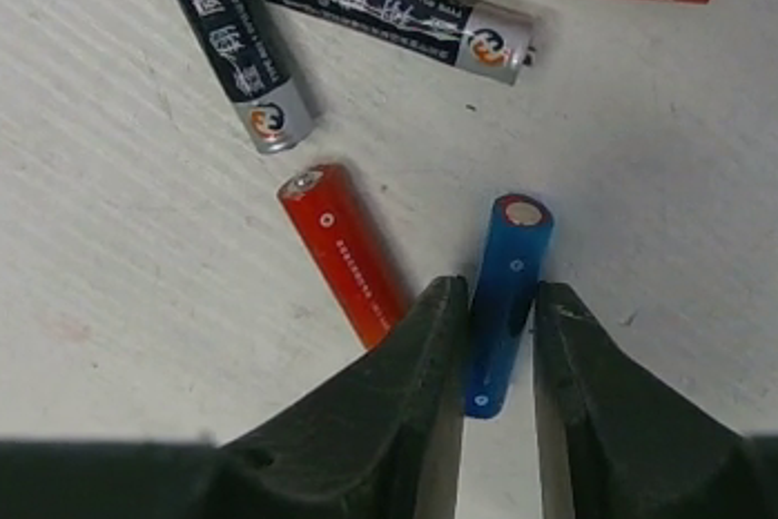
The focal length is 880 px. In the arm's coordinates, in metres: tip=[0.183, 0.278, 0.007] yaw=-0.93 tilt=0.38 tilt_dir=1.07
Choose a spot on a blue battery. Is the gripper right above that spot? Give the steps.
Blue battery: pixel (522, 223)
Spot straight below the gripper: (497, 299)
Gap right in the image ≈ 0.004 m
Gap up in the image ≈ 0.016 m
Image right, in the arm's axes = (cos(yaw), sin(yaw)) = (cos(-0.93), sin(-0.93)) = (0.598, -0.802)
Image up, in the arm's axes = (-sin(yaw), cos(yaw)) = (0.802, 0.598)
Move = gap right × image right + gap up × image up = 0.004 × (0.598, -0.802) + 0.016 × (0.802, 0.598) = (0.015, 0.006) m
Goal = tip + move = (0.183, 0.278) + (0.015, 0.006) = (0.198, 0.284) m
Distance to move = √(0.015² + 0.006²) = 0.016 m
Lined up (within 0.02 m)? 0.016 < 0.02, so yes
